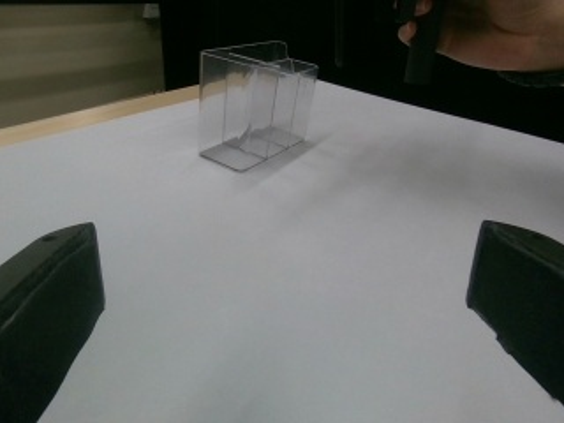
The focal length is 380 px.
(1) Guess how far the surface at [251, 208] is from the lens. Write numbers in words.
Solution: twelve inches
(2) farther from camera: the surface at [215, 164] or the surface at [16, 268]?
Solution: the surface at [215, 164]
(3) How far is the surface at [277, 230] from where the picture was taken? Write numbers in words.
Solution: twelve inches
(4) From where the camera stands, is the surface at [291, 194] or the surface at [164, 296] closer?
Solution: the surface at [164, 296]
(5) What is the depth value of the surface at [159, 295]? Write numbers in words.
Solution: nine inches
